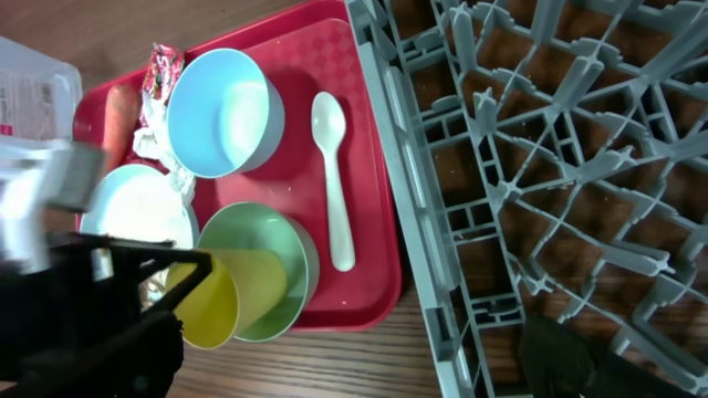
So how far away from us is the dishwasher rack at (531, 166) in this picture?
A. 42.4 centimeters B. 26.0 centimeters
B
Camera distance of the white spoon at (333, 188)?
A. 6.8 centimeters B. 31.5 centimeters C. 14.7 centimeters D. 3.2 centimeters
B
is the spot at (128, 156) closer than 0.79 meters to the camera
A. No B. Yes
B
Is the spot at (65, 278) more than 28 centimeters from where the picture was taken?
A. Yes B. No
B
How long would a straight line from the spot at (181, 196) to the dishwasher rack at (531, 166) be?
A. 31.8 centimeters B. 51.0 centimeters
A
